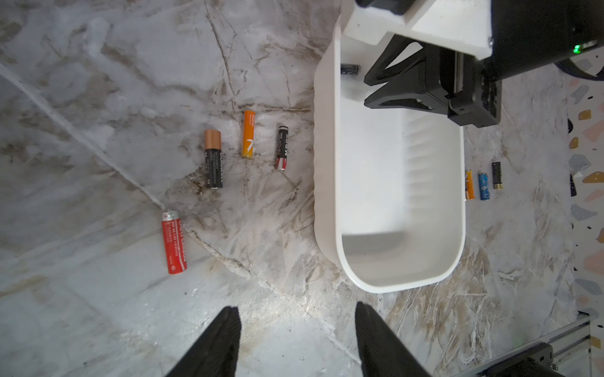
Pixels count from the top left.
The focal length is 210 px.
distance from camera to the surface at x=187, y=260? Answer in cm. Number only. 18.4
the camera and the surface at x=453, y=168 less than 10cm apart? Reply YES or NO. NO.
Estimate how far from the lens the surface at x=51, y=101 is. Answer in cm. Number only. 15.4
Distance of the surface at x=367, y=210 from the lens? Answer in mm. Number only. 254
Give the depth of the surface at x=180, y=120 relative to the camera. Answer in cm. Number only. 18.6
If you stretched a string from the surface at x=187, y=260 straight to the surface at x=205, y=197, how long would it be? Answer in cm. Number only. 5.3
